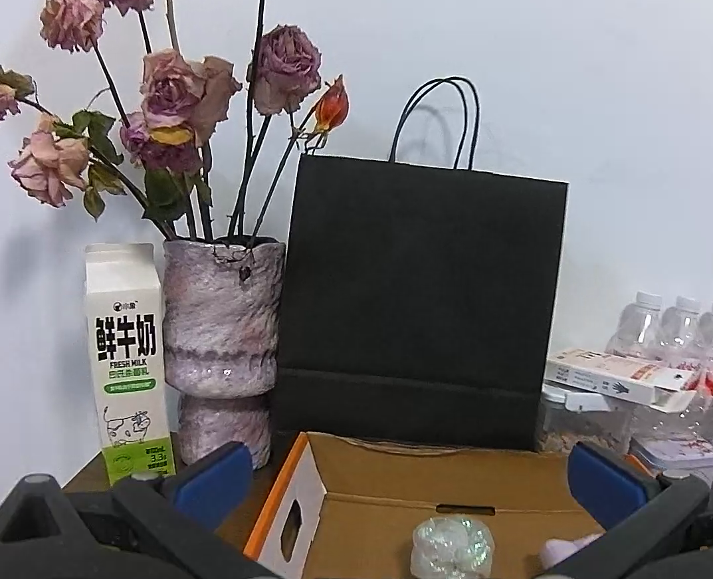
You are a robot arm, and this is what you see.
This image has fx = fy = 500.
Measured from the camera, pixel (293, 187) is 54.6 cm away.
Going straight from pixel (582, 564) to the milk carton near (126, 359) covers 43.8 cm.
The estimated depth of pixel (404, 328) from the camera is 45.1 cm.
Given pixel (582, 564) and the milk carton near (126, 359), the farther one from the lens is the milk carton near (126, 359).
The estimated depth of pixel (463, 12) from the camera is 51.1 cm.
When pixel (669, 383) and pixel (225, 24) are compared by camera distance, the farther is pixel (225, 24).
From the viewpoint of this photo, the black paper bag near (420, 306) is 44.8 cm away.
